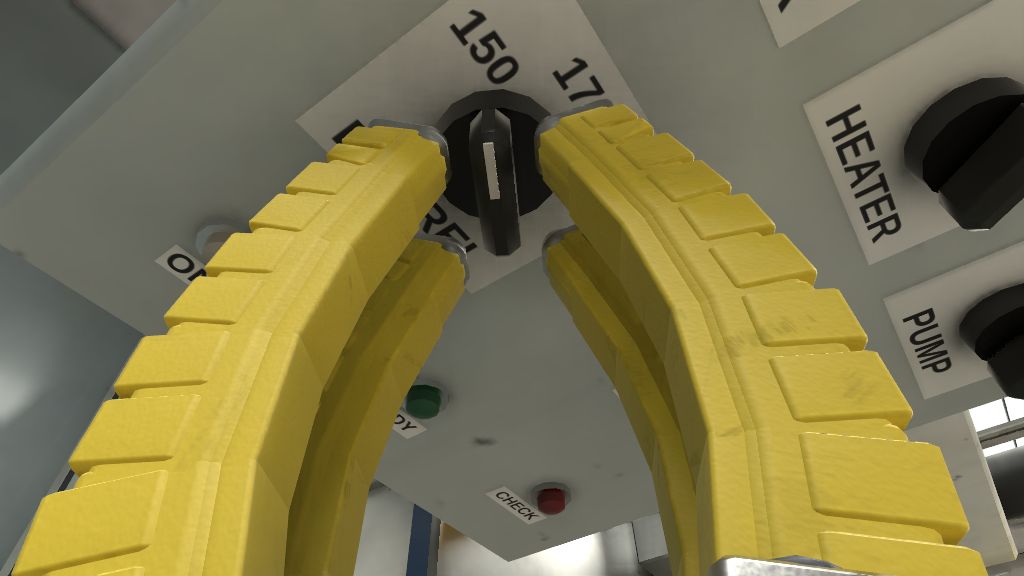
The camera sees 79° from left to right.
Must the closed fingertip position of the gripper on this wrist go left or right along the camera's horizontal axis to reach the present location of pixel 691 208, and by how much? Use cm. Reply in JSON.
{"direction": "right", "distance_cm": 3.2}

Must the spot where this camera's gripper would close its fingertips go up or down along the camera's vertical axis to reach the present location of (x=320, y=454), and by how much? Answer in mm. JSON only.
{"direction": "down", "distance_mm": 48}

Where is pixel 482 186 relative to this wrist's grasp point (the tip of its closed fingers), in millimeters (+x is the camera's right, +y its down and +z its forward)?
(-4, -4, -8)

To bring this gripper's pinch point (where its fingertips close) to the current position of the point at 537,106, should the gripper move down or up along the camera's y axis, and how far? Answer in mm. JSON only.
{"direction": "up", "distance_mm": 25}

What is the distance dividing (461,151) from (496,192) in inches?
0.77

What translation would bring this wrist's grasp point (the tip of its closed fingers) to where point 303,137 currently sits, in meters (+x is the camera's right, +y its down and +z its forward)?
(-0.050, -0.019, 0.011)

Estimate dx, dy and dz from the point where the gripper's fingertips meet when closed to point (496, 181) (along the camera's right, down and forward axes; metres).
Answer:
(0.000, -0.005, -0.010)

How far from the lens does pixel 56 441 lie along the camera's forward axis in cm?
107.7

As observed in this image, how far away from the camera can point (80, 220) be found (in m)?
0.173

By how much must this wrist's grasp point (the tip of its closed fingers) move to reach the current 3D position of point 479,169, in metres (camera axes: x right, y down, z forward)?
(-0.004, -0.007, -0.010)

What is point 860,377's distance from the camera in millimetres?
72

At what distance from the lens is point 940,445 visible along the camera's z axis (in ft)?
1.636

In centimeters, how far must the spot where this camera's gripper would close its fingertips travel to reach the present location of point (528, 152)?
1.7

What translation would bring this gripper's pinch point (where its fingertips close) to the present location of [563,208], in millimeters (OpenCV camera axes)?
(17, -3, 26)

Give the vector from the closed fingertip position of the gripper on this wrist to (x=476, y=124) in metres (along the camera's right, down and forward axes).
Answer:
(-0.005, -0.018, -0.008)

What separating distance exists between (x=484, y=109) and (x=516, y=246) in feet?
0.108

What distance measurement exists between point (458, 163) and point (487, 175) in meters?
0.020

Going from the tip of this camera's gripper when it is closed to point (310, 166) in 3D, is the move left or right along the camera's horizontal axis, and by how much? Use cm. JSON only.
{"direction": "left", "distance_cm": 3.6}

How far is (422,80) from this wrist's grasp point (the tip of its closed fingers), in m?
0.036

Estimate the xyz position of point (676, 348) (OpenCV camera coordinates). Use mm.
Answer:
(22, 8, 84)
